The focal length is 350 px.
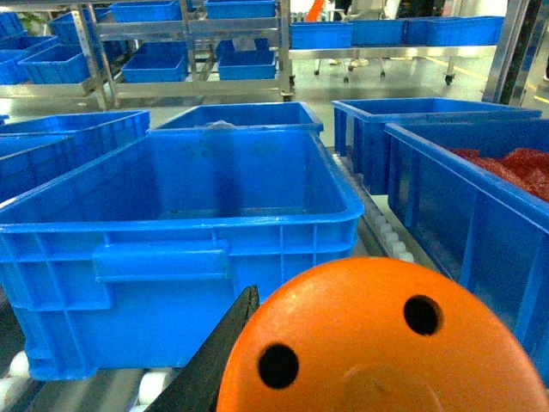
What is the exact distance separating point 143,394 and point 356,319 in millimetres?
326

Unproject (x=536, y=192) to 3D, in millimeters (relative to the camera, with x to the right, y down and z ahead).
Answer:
(394, -21, 509)

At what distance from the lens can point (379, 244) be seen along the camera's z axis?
23.94 inches

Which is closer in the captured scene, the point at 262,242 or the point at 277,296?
the point at 277,296

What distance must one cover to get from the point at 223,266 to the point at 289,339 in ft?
0.664

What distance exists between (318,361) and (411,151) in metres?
0.536

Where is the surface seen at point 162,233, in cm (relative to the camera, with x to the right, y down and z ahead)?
(-8.7, 2.1, 26.8)

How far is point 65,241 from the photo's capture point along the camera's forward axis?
0.890 feet

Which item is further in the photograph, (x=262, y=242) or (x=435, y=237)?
(x=435, y=237)

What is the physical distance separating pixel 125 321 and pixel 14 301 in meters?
0.098

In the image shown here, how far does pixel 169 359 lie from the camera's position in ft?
1.071

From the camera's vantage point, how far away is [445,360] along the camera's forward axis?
0.198ft

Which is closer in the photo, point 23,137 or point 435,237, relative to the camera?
point 435,237

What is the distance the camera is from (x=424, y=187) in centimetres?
52.5

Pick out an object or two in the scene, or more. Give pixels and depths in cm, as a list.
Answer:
- orange cap (378,344): 6.3 cm

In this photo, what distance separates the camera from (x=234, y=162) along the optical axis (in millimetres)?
670

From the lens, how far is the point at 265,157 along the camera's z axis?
666mm

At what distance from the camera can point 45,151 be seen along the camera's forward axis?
0.606 metres
